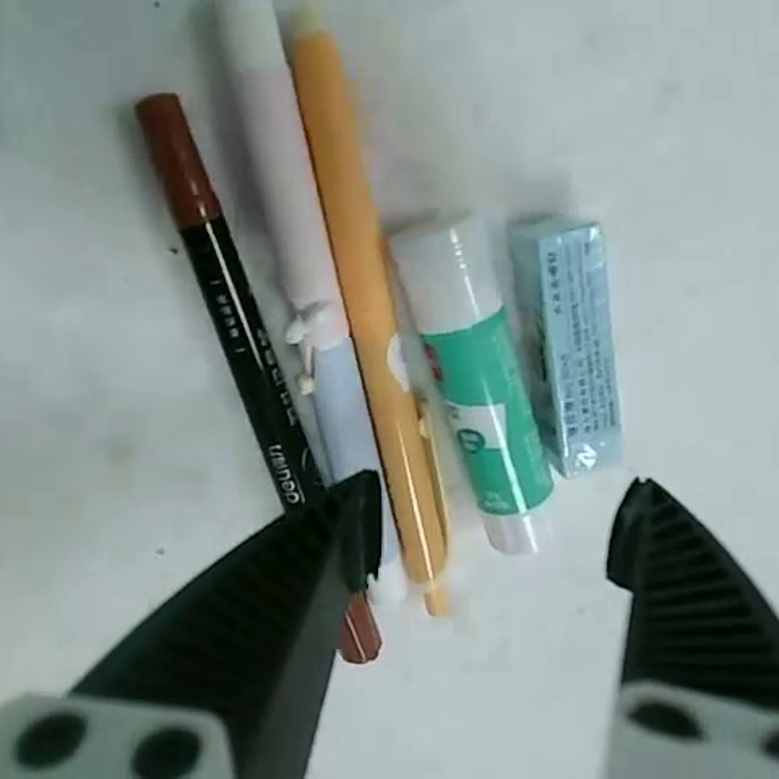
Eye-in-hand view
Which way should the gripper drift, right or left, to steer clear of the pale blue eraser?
Left.
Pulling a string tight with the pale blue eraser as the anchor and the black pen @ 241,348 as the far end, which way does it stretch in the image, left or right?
Left.
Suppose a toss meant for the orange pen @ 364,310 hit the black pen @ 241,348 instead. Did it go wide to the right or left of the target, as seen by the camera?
Left.
